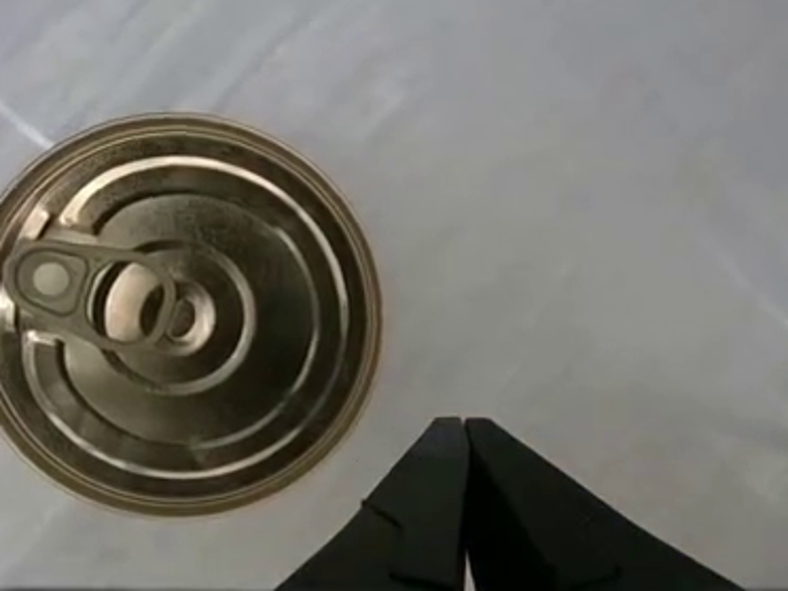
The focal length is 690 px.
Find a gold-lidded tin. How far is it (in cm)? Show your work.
Position in the image: (170, 312)
Opposite edges: (171, 115), (171, 513)
Size in pixels = 513 - 115 = 398 px
Physical size ≈ 8.4 cm
Distance = focal length · physical size / size in pixels = 690 · 8.4 / 398 = 14.6 cm
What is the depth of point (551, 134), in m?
0.209
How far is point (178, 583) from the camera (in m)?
0.196
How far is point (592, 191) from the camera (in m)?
0.215
